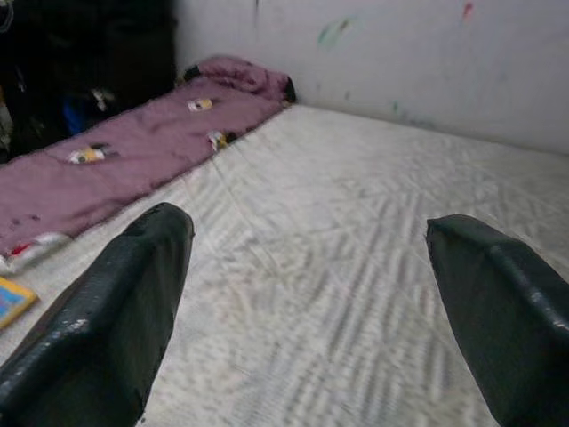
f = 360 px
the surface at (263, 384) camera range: 46.7 cm
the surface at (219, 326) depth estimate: 53.9 cm
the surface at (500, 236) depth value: 7.9 cm
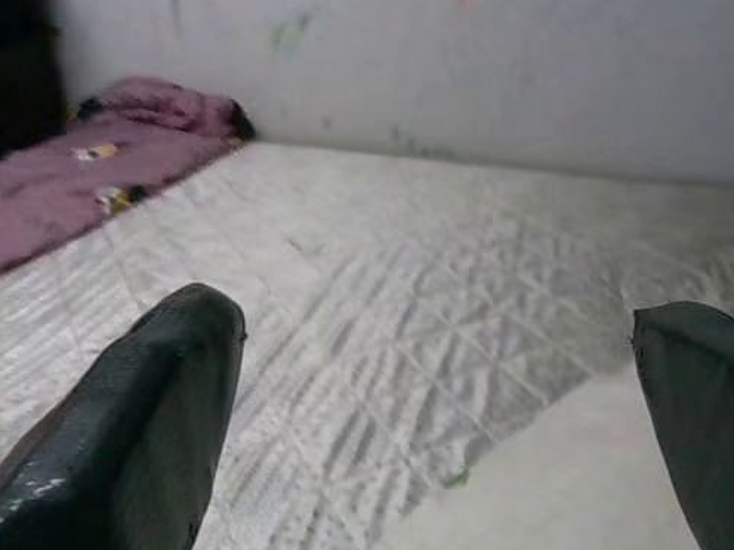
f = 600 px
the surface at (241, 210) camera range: 116.1 cm
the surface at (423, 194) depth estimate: 122.2 cm
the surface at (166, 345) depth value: 7.6 cm
